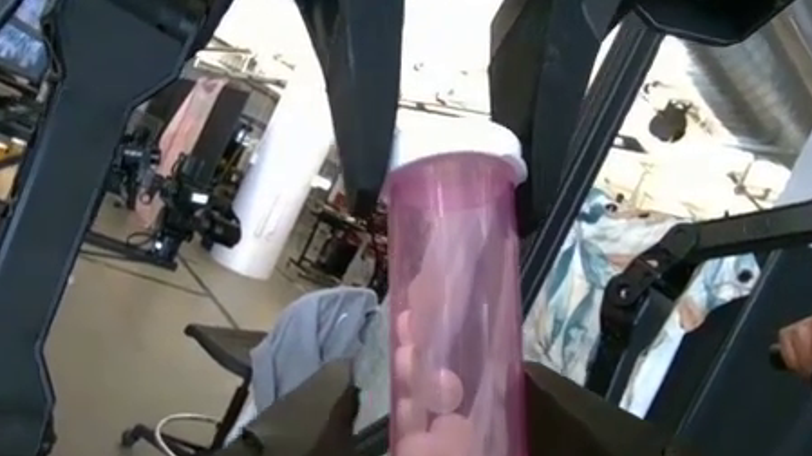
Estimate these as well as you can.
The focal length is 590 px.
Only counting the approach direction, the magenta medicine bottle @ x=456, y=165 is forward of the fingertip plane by 0.01 metres.
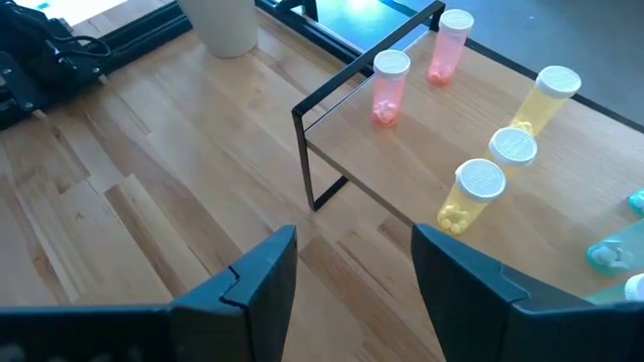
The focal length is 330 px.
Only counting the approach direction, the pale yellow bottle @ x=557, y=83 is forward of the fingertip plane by 0.14 metres.
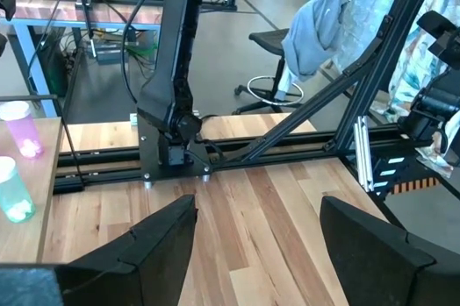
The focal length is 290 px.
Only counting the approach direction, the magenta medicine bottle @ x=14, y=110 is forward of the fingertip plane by 0.20 metres.
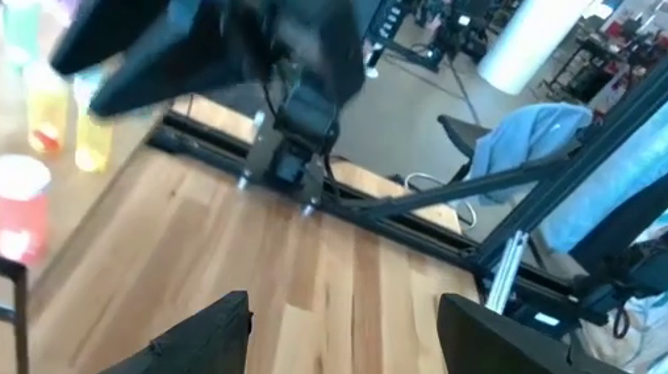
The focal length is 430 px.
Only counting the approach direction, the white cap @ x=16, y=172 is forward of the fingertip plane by 0.12 metres.
